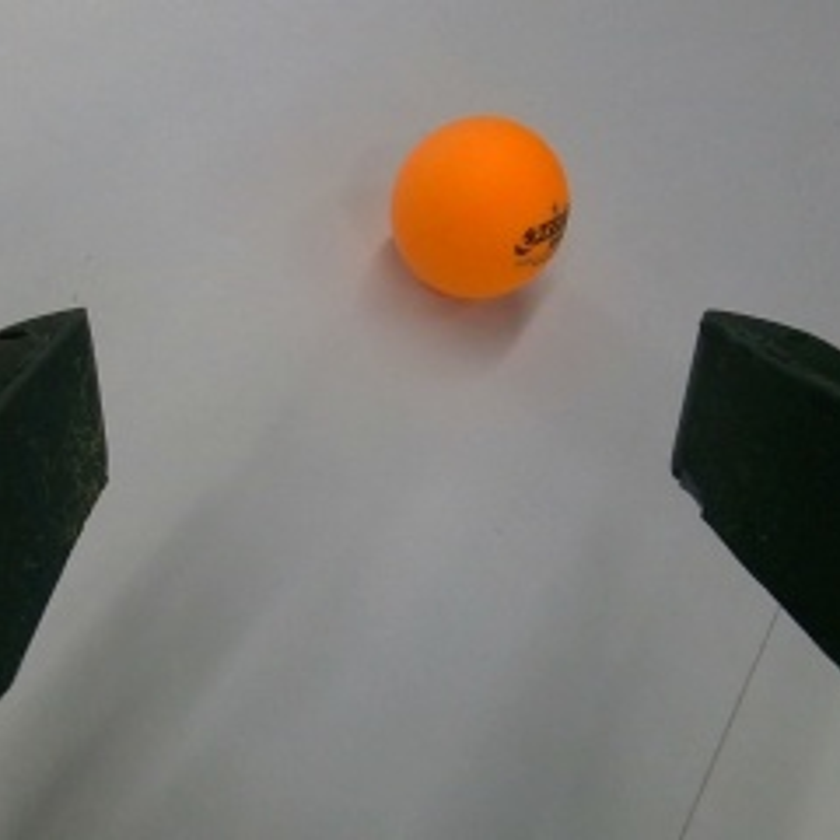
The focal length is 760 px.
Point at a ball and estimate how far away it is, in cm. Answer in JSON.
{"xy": [477, 208], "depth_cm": 15.6}
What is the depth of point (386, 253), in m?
0.189
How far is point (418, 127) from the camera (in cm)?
21.2
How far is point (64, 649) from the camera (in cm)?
13.4
